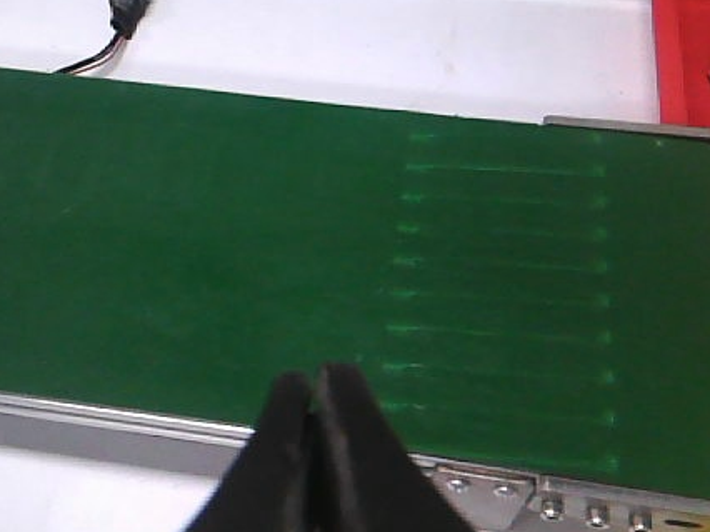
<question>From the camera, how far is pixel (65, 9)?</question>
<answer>The depth is 47.5 cm.</answer>
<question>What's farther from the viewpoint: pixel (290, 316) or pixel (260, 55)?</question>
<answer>It would be pixel (260, 55).</answer>
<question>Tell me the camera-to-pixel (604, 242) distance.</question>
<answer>Roughly 32.2 cm.</answer>
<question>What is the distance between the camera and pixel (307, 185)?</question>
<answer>Somewhere near 33.3 cm.</answer>
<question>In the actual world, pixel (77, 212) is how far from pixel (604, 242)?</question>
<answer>Straight line: 20.8 cm.</answer>
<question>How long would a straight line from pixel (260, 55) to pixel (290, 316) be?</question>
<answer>20.8 cm or so.</answer>
